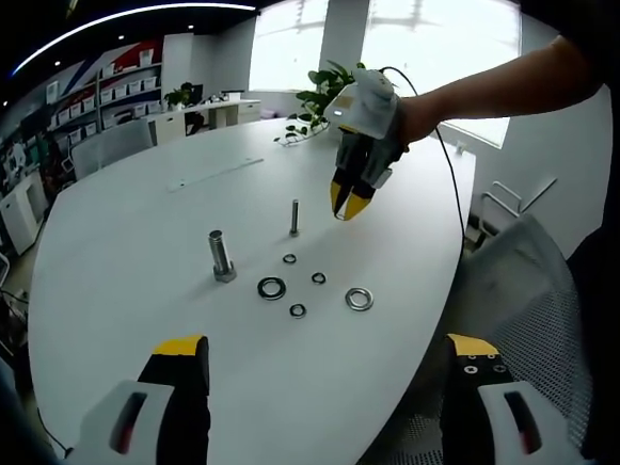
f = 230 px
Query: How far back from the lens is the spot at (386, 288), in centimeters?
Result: 28.0 cm
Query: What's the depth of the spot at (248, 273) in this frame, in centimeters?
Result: 28.6 cm
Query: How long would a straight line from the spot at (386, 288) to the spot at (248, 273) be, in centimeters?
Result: 18.5 cm
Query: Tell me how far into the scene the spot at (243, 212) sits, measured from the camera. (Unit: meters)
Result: 0.402 m
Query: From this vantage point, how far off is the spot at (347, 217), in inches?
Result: 12.2 in
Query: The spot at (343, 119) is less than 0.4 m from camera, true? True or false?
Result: true
